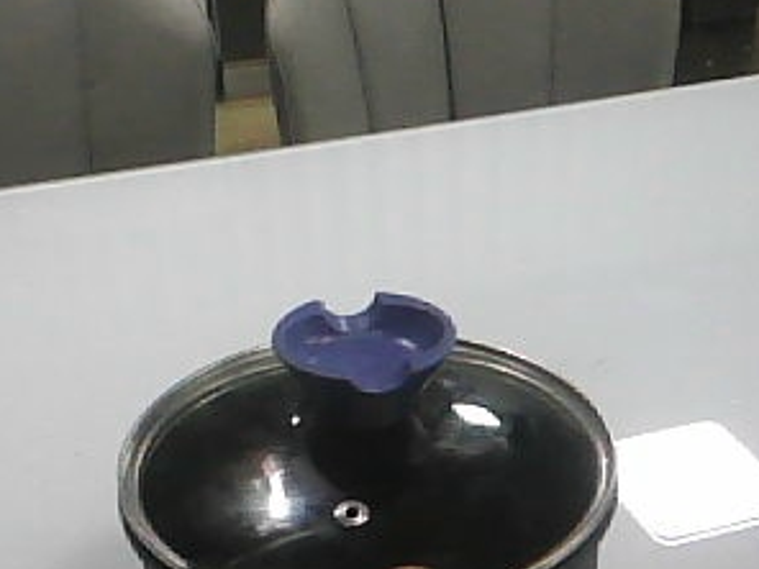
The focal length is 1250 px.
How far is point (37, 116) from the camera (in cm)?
136.1
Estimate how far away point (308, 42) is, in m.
1.31
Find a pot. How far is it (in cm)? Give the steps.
Position in the image: (357, 449)
Edges: (129, 440), (614, 490)
Span in the image = √((614 − 129)² + (490 − 440)²) = 488 px
Physical span ≈ 17.0 cm
Depth = focal length × physical span ÷ span in the image = 1250 × 17.0 ÷ 488 = 43.5 cm
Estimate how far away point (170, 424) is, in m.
0.46
